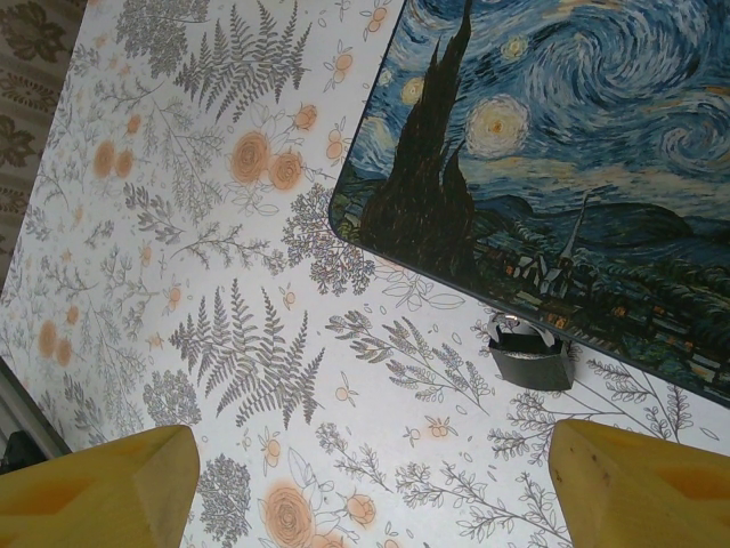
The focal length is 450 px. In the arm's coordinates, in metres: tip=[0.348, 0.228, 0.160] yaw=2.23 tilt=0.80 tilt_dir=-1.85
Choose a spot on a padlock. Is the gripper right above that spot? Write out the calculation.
Padlock: at (532, 355)
Going straight down, the gripper lands at: (523, 391)
Gap right in the picture ≈ 0.009 m
Gap up in the picture ≈ 0.017 m
Picture right, in the arm's axes = (cos(yaw), sin(yaw)) = (cos(2.23), sin(2.23)) = (-0.612, 0.790)
Picture up, in the arm's axes = (-sin(yaw), cos(yaw)) = (-0.790, -0.612)
Move = gap right · picture right + gap up · picture up = 0.009 · (-0.612, 0.790) + 0.017 · (-0.790, -0.612) = (-0.019, -0.003) m
Target = tip + move = (0.348, 0.228) + (-0.019, -0.003) = (0.329, 0.225) m
Length of the move = √((-0.019)² + (-0.003)²) = 0.019 m
Lined up (within 0.02 m)? 0.019 < 0.02, so yes
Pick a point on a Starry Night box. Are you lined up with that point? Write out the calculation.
Starry Night box: at (570, 148)
Going straight down, the gripper lands at: (523, 391)
Gap right in the picture ≈ 0.038 m
Gap up in the picture ≈ 0.083 m
Picture right, in the arm's axes = (cos(yaw), sin(yaw)) = (cos(2.23), sin(2.23)) = (-0.612, 0.790)
Picture up, in the arm's axes = (-sin(yaw), cos(yaw)) = (-0.790, -0.612)
Move = gap right · picture right + gap up · picture up = 0.038 · (-0.612, 0.790) + 0.083 · (-0.790, -0.612) = (-0.089, -0.021) m
Target = tip + move = (0.348, 0.228) + (-0.089, -0.021) = (0.259, 0.207) m
Length of the move = √((-0.089)² + (-0.021)²) = 0.091 m
Lined up (within 0.02 m)? 0.091 ≥ 0.02, so no
